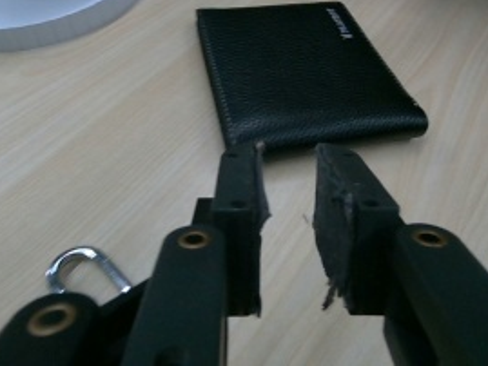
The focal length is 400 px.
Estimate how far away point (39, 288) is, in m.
0.15
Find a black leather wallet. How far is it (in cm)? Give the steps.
Location: (305, 84)
Opposite edges: (212, 81), (387, 66)
Size in pixels = sqrt((387 - 212)**2 + (81 - 66)**2) = 176 px
Actual size ~ 9.7 cm
Depth = focal length * actual size / size in pixels = 400 * 9.7 / 176 = 22.0 cm
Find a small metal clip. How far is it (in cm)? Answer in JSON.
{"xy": [78, 254], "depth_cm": 15.5}
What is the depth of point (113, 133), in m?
0.20
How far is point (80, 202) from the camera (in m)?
0.17
